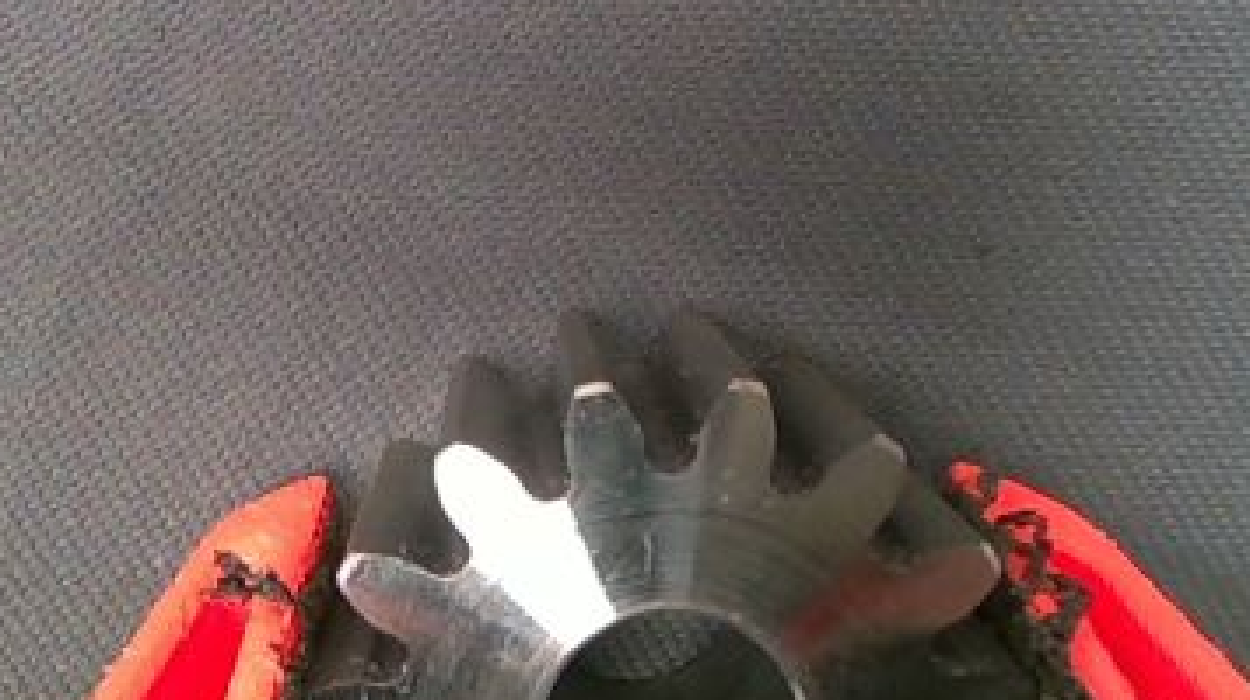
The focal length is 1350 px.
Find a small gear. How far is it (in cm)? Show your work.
Position in the image: (656, 694)
Endpoints: (316, 668), (1017, 668)
Size in the image = 1017 - 316 = 701 px
Actual size ~ 4.1 cm
Distance = focal length * actual size / size in the image = 1350 * 4.1 / 701 = 7.9 cm
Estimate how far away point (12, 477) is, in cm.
9.7
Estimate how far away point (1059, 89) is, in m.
0.10
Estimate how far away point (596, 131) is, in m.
0.10
